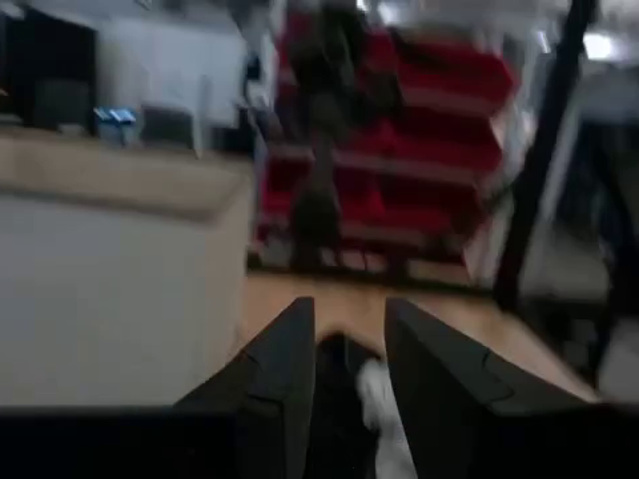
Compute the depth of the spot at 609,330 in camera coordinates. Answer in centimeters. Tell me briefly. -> Approximately 79 cm.
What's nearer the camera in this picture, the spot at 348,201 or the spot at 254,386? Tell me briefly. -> The spot at 254,386 is nearer.
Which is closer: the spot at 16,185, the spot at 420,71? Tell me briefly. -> That's the spot at 16,185.
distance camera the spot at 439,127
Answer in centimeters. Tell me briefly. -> Maybe 220 cm.
